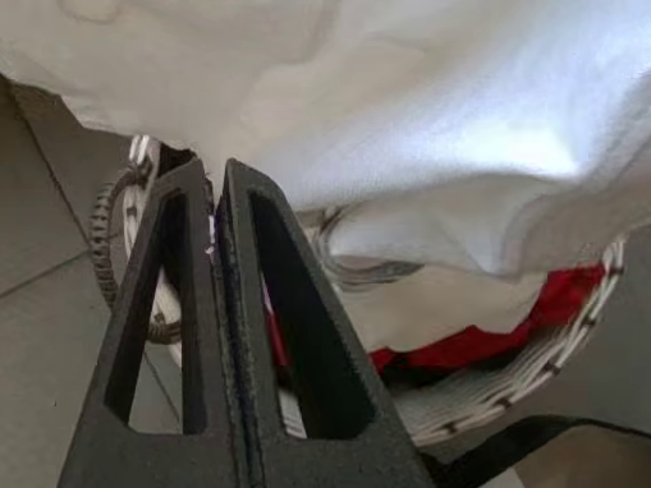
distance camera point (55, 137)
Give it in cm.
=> 91.4 cm
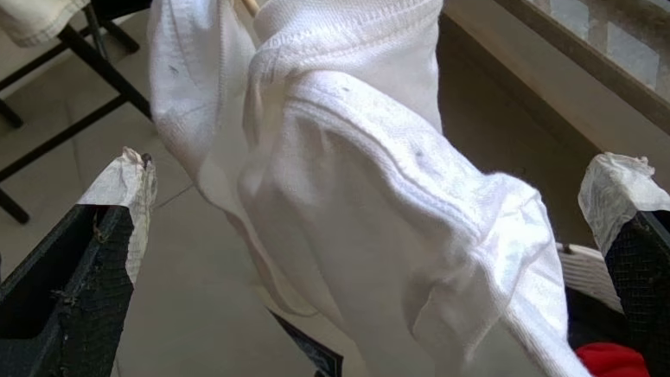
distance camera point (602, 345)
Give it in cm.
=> 45.8 cm
